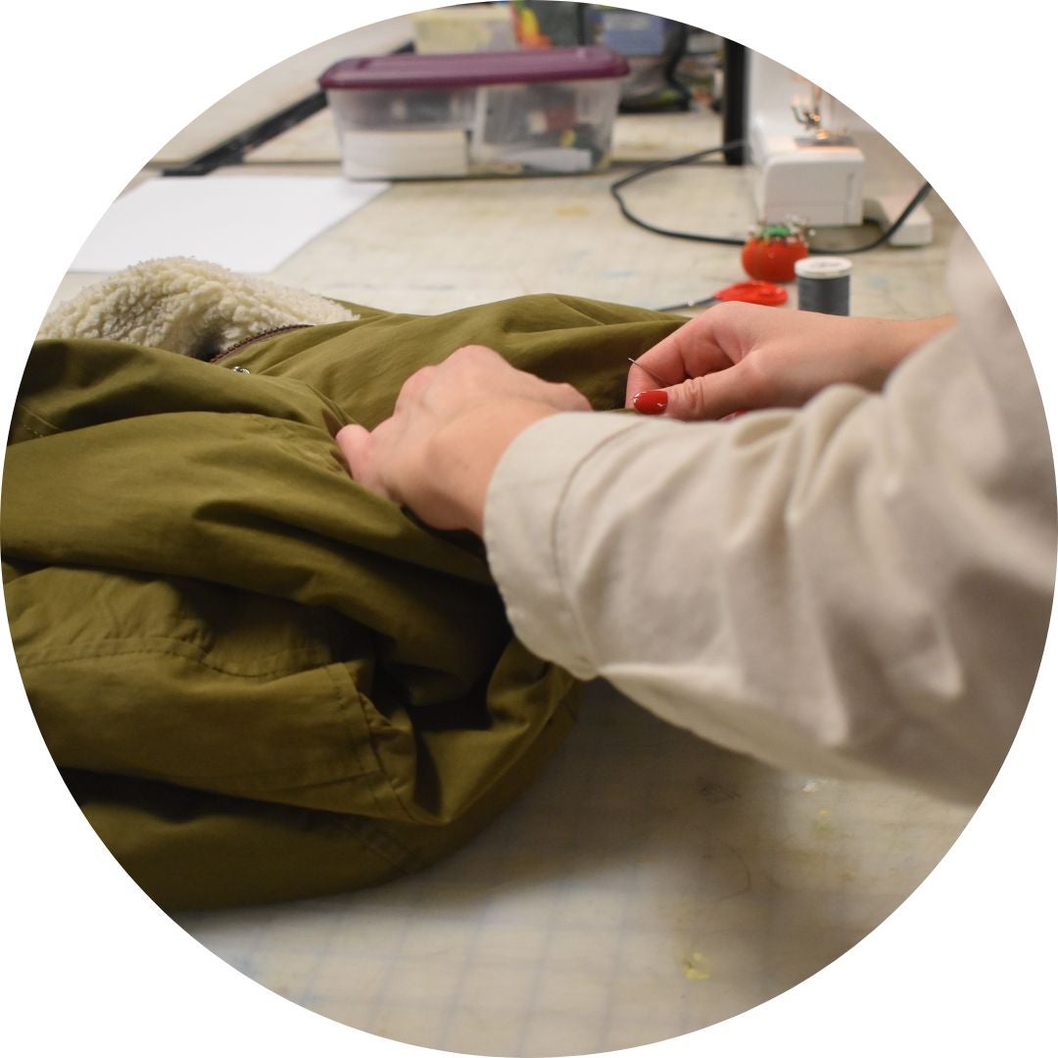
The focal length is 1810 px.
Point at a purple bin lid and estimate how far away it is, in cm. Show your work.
Pixel: (474, 68)
Opposite edges: (319, 78), (626, 62)
Size in the image = sqrt((626 - 319)^2 + (78 - 62)^2) = 307 px
Actual size ≈ 31.4 cm
Distance = focal length * actual size / size in the image = 1810 * 31.4 / 307 = 185.1 cm
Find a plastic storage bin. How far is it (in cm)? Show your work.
Pixel: (476, 111)
Opposite edges: (334, 118), (616, 107)
Size in the image = sqrt((616 - 334)^2 + (118 - 107)^2) = 282 px
Actual size ≈ 29.1 cm
Distance = focal length * actual size / size in the image = 1810 * 29.1 / 282 = 186.8 cm
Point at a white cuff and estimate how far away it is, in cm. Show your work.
Pixel: (534, 530)
Opposite edges: (534, 652), (550, 415)
Size in the image = sqrt((550 - 534)^2 + (652 - 415)^2) = 238 px
Actual size ≈ 12.0 cm
Distance = focal length * actual size / size in the image = 1810 * 12.0 / 238 = 91.3 cm
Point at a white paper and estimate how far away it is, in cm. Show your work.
Pixel: (219, 220)
Opposite edges: (82, 246), (387, 185)
Size in the image = sqrt((387 - 82)^2 + (246 - 185)^2) = 311 px
Actual size ≈ 29.9 cm
Distance = focal length * actual size / size in the image = 1810 * 29.9 / 311 = 174.0 cm
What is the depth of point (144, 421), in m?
1.03
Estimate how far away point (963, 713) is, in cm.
87.5
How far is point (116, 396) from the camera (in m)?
1.04
